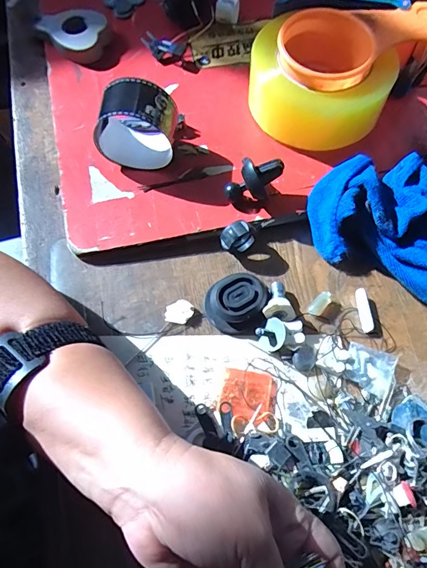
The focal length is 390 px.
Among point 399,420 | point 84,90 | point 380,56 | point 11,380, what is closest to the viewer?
point 11,380

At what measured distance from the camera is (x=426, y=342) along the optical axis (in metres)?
0.298

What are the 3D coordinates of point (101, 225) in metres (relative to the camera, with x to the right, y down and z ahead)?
(-0.090, -0.047, 0.314)

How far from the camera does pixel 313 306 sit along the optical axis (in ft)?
0.983

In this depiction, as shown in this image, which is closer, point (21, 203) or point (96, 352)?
point (96, 352)

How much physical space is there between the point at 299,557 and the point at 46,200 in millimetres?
318

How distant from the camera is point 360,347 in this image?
0.293m

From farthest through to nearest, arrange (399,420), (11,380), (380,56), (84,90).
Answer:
(84,90) > (380,56) > (399,420) > (11,380)

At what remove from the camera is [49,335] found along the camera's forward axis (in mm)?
224

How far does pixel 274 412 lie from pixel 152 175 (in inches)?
8.55

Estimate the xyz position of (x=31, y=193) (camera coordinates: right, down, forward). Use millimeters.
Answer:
(-157, -77, 339)

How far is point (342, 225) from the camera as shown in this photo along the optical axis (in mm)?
297

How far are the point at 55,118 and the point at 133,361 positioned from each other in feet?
0.798

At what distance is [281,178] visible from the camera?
0.332 m

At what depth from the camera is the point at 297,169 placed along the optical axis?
33.7cm

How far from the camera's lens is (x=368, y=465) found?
9.88 inches

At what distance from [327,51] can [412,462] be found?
34.3 centimetres

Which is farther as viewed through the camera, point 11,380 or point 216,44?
point 216,44

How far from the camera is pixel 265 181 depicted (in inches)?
12.28

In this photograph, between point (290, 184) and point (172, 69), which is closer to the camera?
point (290, 184)

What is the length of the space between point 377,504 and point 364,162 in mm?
245

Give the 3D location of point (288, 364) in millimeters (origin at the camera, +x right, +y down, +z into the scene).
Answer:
(56, 61, 289)

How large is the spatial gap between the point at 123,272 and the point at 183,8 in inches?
11.77
